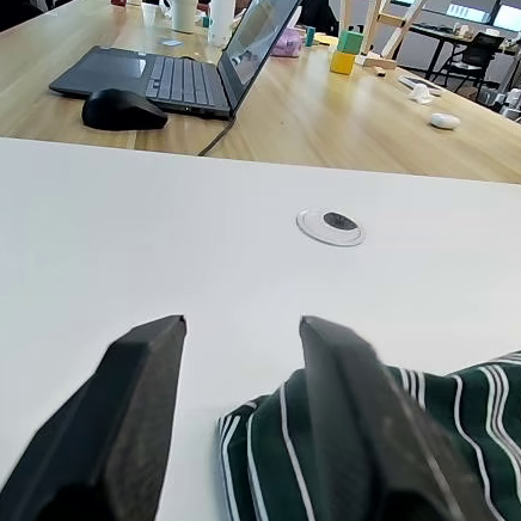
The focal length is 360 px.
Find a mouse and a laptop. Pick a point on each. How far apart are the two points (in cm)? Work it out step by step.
Mouse: pixel (111, 109), depth ≈ 41.9 cm
Laptop: pixel (187, 85), depth ≈ 56.3 cm
Gap across the image ≈ 12.9 cm
Depth gap = 56.3 - 41.9 = 14.4 cm
Total distance = √(gap across the image² + depth gap²) = √(12.9² + 14.4²) = 19.3 cm
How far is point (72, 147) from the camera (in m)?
0.350
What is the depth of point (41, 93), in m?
0.474
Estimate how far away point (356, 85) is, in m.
0.816
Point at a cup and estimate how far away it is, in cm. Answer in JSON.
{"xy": [181, 1], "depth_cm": 89.5}
